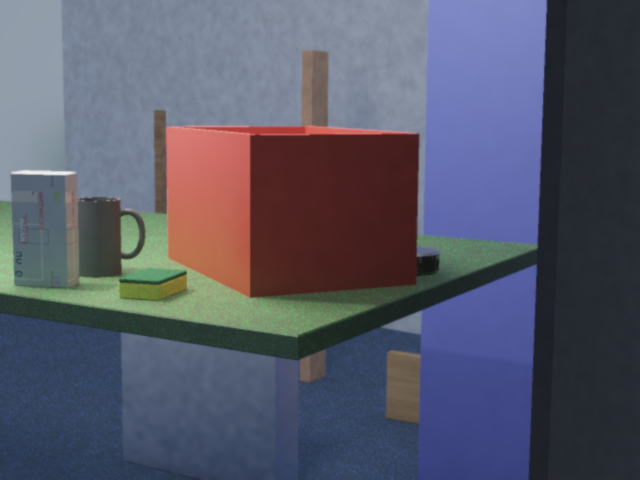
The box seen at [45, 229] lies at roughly 1.4 meters from the camera.
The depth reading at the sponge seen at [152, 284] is 1.4 meters.
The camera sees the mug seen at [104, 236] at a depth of 1.5 meters.
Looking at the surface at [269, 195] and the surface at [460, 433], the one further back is the surface at [460, 433].
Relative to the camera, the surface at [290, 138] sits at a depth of 1.4 meters.
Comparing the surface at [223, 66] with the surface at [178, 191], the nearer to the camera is the surface at [178, 191].
